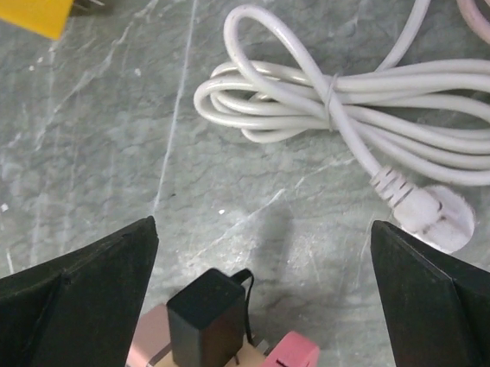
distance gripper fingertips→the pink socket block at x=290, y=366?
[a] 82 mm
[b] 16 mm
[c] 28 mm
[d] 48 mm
[a]
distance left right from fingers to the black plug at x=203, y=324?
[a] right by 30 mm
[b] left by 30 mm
[b]
